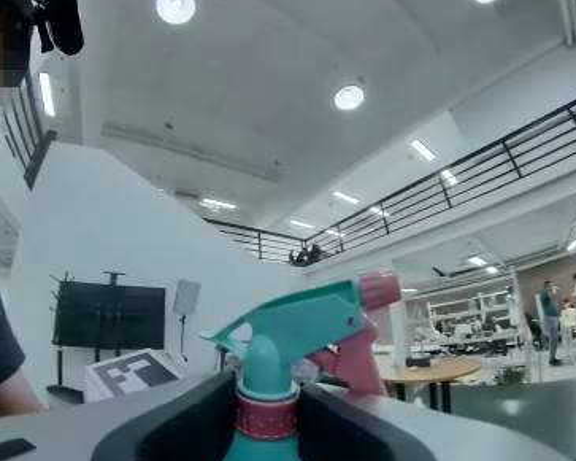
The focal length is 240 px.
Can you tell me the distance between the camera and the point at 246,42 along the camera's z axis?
3.276 m

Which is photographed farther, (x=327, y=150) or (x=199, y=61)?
(x=327, y=150)

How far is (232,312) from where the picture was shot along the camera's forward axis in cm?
312.6

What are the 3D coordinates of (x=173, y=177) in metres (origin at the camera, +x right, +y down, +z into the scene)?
(-2.870, -1.402, 5.701)

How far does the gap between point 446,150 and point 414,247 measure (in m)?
2.793

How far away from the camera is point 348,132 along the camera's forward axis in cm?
481.3

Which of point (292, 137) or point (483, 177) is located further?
point (292, 137)

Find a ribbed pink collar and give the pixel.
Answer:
(265, 414)

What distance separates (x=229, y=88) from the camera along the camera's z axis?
3.938 m

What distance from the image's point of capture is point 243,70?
368.6cm

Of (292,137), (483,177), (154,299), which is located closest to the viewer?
(154,299)

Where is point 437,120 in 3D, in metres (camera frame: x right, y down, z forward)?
(2.941, -2.231, 4.239)

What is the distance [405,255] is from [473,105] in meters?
2.951

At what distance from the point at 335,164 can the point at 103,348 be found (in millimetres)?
5480

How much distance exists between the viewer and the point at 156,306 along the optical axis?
226.1cm

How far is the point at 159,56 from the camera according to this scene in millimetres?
3246

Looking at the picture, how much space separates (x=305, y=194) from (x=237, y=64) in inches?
140.69

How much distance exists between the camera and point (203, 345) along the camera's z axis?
262.1cm
